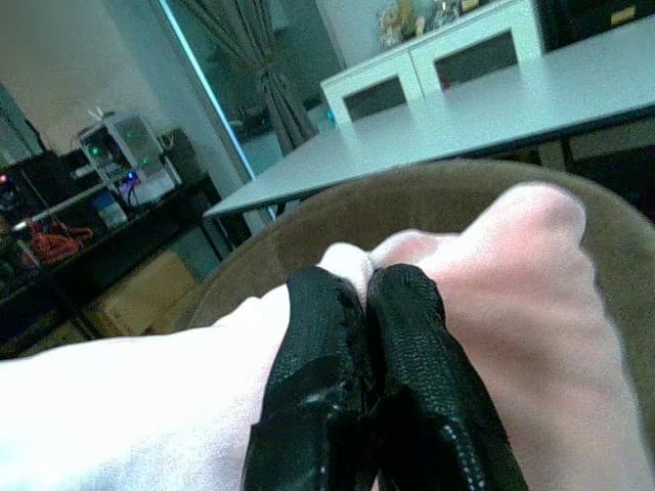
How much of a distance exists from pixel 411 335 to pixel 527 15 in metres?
1.341

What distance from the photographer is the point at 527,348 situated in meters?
0.114

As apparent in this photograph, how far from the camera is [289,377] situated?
6.3cm

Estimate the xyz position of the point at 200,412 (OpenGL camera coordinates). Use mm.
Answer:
(-29, -38, -93)

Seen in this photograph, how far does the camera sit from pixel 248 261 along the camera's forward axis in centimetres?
82.8

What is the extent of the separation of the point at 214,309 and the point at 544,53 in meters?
1.097

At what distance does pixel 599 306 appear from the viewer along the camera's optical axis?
0.120m

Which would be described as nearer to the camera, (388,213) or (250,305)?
(250,305)

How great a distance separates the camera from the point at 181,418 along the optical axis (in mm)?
94

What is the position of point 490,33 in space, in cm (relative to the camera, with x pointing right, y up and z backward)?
(46.6, 60.0, -118.4)

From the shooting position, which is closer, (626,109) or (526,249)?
(526,249)

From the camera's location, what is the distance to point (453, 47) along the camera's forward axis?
124.6 centimetres

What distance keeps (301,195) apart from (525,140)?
47.7cm

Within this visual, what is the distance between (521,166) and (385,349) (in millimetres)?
625

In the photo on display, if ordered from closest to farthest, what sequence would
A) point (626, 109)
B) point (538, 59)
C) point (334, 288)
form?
point (334, 288), point (626, 109), point (538, 59)

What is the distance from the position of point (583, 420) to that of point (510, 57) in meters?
1.308

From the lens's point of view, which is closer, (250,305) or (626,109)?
(250,305)

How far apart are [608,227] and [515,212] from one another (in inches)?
16.37

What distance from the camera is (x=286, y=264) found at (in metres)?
0.806

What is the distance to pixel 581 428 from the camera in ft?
0.349

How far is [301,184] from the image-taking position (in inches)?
39.39

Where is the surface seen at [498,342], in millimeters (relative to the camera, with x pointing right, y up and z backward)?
(47, -28, -115)

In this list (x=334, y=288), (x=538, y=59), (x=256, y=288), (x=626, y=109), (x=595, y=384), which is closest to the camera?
(x=334, y=288)
